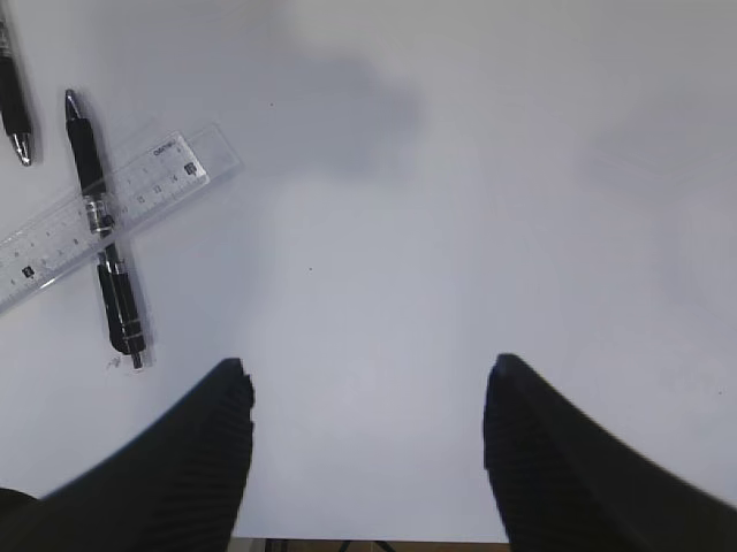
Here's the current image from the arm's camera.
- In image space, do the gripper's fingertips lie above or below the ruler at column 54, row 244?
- below
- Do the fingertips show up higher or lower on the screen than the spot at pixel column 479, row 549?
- higher
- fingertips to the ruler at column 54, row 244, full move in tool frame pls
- 0.156 m to the left, then 0.043 m down, then 0.172 m forward
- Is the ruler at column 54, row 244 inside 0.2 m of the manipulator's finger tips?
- no
